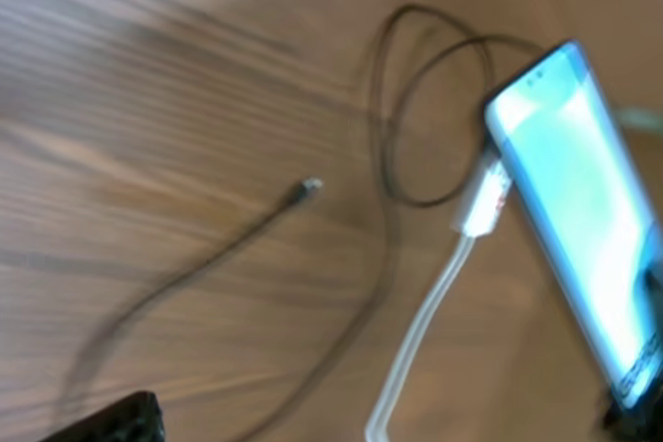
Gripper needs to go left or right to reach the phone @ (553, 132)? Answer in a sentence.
To reach the phone, the hand has to go right.
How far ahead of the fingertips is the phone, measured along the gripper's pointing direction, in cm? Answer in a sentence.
The axial distance from the jaws to the phone is 12.9 cm.
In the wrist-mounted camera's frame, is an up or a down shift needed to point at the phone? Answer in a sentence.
In this camera frame, the fingers aim at the phone once they move up.
